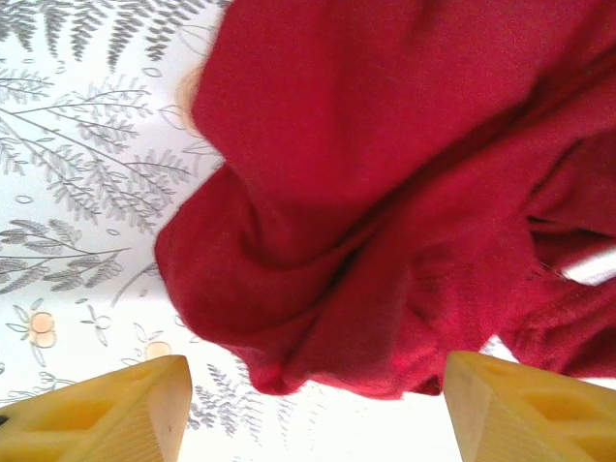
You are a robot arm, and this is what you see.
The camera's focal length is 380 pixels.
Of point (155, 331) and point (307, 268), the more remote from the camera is point (155, 331).
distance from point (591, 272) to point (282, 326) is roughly 5 in
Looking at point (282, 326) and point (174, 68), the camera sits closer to point (282, 326).
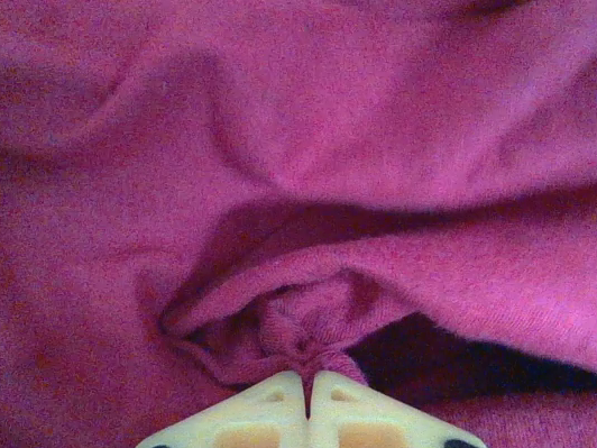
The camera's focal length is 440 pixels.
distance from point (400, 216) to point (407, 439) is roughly 2 in
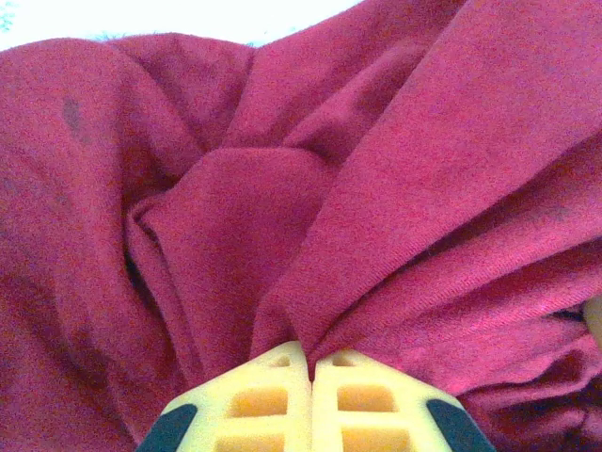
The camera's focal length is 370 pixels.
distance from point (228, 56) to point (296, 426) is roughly 5 in
